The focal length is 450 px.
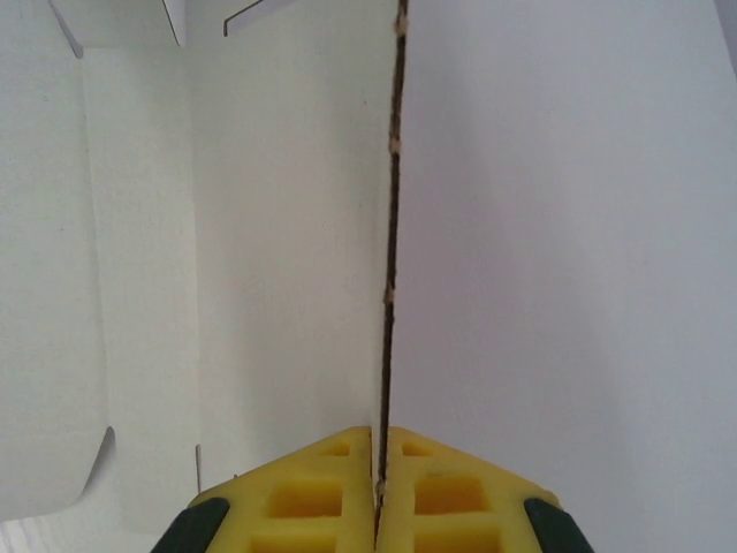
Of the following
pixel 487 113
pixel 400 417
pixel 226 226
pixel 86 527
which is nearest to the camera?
pixel 226 226

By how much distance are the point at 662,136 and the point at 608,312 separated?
0.484 ft

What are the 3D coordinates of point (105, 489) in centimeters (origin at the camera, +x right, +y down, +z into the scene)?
(-10.9, 8.7, 18.3)

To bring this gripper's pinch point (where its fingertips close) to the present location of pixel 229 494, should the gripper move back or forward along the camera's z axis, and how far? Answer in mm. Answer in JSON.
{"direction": "back", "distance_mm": 29}

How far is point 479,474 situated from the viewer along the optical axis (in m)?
0.07

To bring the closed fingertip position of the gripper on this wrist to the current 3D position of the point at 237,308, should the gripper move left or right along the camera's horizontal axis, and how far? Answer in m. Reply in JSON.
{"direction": "left", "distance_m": 0.042}

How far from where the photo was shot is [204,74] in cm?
14.9

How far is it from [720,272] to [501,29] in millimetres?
254

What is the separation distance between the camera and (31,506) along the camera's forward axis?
0.17 m

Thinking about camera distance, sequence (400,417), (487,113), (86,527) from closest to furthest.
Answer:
(86,527) → (400,417) → (487,113)

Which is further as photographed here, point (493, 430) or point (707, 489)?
point (707, 489)

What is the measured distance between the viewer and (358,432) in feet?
0.28

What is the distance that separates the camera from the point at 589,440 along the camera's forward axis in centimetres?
29.0

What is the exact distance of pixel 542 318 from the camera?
0.28m

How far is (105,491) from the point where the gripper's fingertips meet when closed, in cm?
15.1

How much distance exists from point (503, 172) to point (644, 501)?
242 mm

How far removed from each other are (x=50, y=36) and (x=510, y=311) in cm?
26.9

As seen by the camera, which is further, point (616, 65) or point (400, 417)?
point (616, 65)

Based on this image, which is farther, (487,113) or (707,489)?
(707,489)

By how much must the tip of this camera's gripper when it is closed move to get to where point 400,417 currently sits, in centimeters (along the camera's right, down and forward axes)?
(1.5, 4.1, 15.0)

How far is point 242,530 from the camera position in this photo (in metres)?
0.06

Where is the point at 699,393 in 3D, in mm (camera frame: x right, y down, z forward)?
(244, 87, 330)

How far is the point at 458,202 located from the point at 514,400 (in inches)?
4.88

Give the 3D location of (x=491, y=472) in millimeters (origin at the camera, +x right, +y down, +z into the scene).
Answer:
(19, 31, 71)

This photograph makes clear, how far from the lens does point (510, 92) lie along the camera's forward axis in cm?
28.9

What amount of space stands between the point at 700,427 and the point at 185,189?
38.0cm

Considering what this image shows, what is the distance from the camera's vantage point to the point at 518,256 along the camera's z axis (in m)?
0.28
